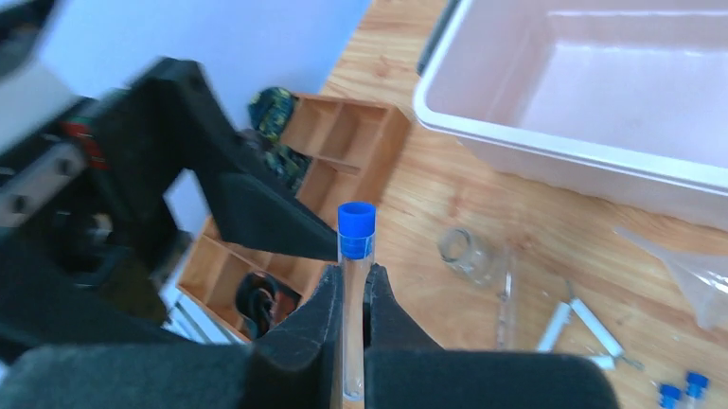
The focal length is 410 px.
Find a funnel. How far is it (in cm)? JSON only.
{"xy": [720, 279], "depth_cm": 31.6}
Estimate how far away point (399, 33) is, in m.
0.612
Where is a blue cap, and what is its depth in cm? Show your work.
Position in the image: (355, 212)
Edges: (356, 202), (356, 258)
Apparent span = 258 − 202 = 56 px
Actual span ≈ 1.9 cm
Distance = focal length × actual span / apparent span = 410 × 1.9 / 56 = 13.9 cm
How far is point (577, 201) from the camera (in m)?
0.397
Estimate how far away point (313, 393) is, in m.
0.051
